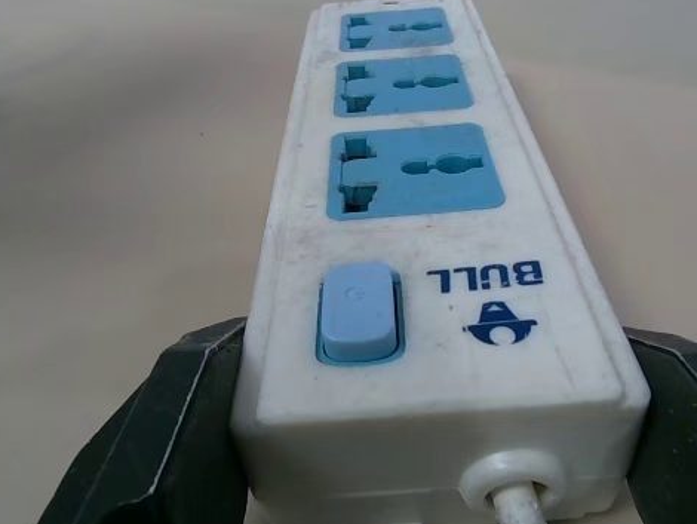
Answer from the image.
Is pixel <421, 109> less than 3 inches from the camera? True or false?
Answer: False
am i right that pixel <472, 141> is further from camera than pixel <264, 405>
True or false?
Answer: True
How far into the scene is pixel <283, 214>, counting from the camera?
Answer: 4.3 inches
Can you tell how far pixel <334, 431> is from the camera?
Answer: 2.9 inches
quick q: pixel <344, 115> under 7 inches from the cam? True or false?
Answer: True
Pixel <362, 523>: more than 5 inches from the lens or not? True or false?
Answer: False
